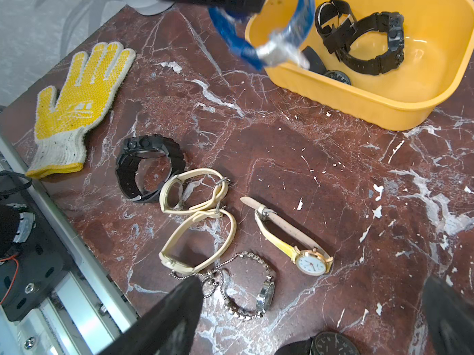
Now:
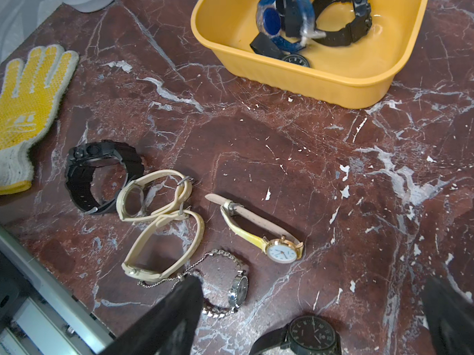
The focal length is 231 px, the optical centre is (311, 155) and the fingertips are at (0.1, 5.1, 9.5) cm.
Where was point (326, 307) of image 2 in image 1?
[351, 326]
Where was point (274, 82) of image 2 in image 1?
[315, 96]
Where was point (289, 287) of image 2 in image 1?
[314, 300]
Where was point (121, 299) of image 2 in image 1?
[153, 286]
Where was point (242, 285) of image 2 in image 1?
[269, 291]
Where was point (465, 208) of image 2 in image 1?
out of view
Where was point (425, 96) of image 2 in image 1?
[465, 125]
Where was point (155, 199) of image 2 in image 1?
[192, 194]
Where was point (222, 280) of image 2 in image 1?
[249, 282]
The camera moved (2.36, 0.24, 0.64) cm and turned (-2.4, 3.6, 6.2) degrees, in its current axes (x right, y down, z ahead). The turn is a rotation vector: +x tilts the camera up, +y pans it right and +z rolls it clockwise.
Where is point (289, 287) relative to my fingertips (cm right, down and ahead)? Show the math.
Same point in image 1: (314, 300)
Lens distortion: small
Corrected for the turn = (314, 300) rotated by (2.4, -3.6, -6.2) degrees = (314, 286)
Parallax in x = 314 - 289 = 25 px
Pixels from centre = 314 - 311 = 3 px
Depth = (focal length · move right - pixels from centre · move ahead) / parallax = (231 · 2.36 - 3 · 0.64) / 25 = (545.16 - 1.92) / 25 = 543.24 / 25 = 21.7 cm
Right of the camera ≈ -2.0 cm
Down from the camera ≈ 11.6 cm
Offset = (right, down, depth) - fingertips = (-2.0, 11.6, 21.7) - (0.1, 5.1, 9.5) = (-2.1, 6.5, 12.2) cm
Would the fingertips close on that exact spot? no
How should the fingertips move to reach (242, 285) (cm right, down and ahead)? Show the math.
Same point in image 1: (269, 291)
Lens distortion: small
Corrected for the turn = (269, 291) rotated by (2.4, -3.6, -6.2) degrees = (269, 284)
Parallax in x = 269 - 242 = 27 px
Pixels from centre = 269 - 311 = -42 px
Depth = (focal length · move right - pixels from centre · move ahead) / parallax = (231 · 2.36 - (-42) · 0.64) / 27 = (545.16 - (-26.88)) / 27 = 572.04 / 27 = 21.2 cm
Right of the camera ≈ -6.3 cm
Down from the camera ≈ 11.2 cm
Offset = (right, down, depth) - fingertips = (-6.3, 11.2, 21.2) - (0.1, 5.1, 9.5) = (-6.4, 6.1, 11.7) cm
Would the fingertips close on that exact spot? no
